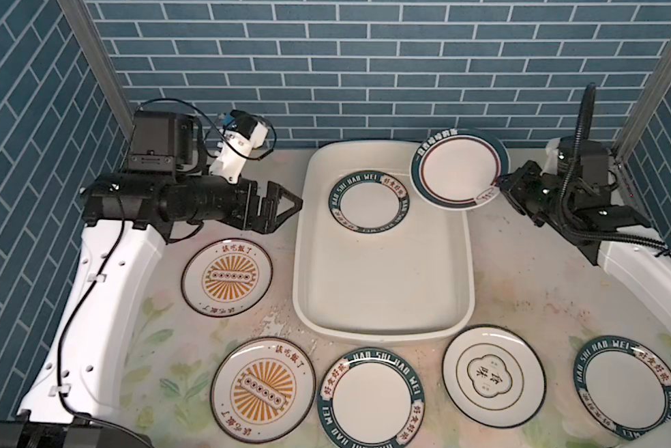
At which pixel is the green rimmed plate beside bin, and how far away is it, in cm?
(367, 201), 112.2 cm
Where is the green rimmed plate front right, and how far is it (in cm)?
(629, 388), 87.2 cm
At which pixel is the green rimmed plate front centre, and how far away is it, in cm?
(371, 403), 84.8 cm
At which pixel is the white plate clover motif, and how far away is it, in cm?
(493, 376), 88.1 cm
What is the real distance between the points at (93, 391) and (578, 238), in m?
0.557
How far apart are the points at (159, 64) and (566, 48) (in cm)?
86.7
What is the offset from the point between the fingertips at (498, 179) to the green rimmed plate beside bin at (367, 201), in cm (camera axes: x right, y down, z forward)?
-22.8, 4.2, 23.7
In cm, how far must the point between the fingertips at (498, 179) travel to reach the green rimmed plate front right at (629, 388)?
42.8
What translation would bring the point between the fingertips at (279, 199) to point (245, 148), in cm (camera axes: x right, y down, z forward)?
-3.1, -6.6, -8.0
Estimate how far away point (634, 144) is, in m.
1.234
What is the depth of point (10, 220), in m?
0.795
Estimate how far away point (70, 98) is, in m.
0.978
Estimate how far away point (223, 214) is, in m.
0.638
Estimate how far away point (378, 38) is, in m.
1.034
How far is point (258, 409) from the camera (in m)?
0.841
